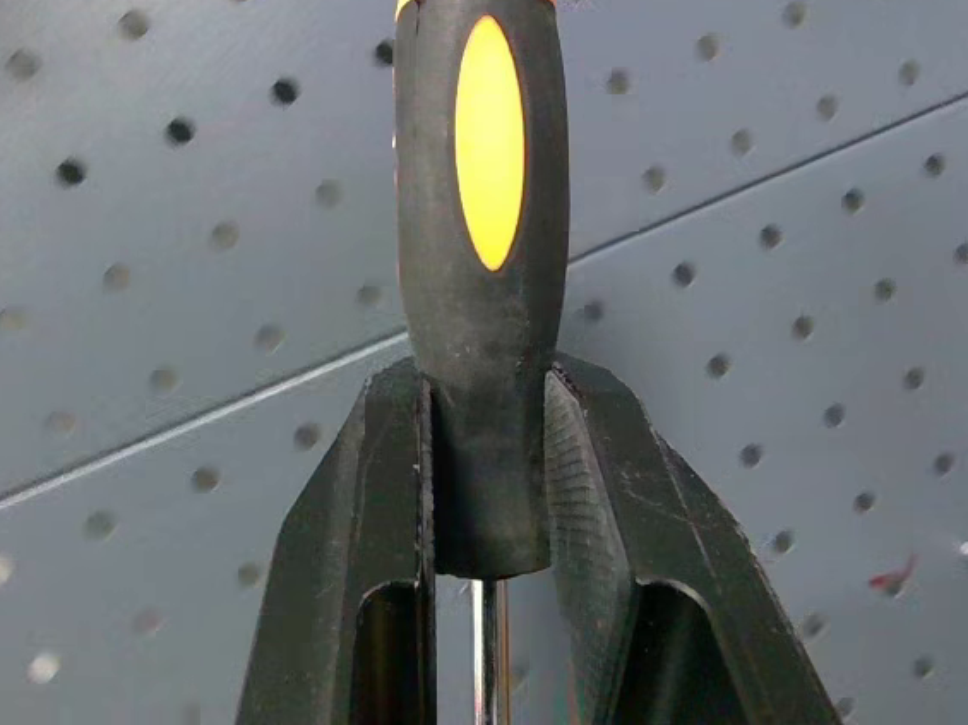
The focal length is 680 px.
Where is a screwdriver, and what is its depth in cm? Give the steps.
Position in the image: (480, 245)
Opposite edges: (409, 331), (558, 327)
Size in pixels = √((558 − 409)² + (331 − 327)²) = 149 px
True size ≈ 2.0 cm
Distance = focal length × true size / size in pixels = 680 × 2.0 / 149 = 9.1 cm
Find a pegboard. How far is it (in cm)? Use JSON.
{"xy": [131, 245], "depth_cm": 14.4}
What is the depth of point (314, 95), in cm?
14.7
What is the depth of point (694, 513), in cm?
6.7
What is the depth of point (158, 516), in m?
0.146
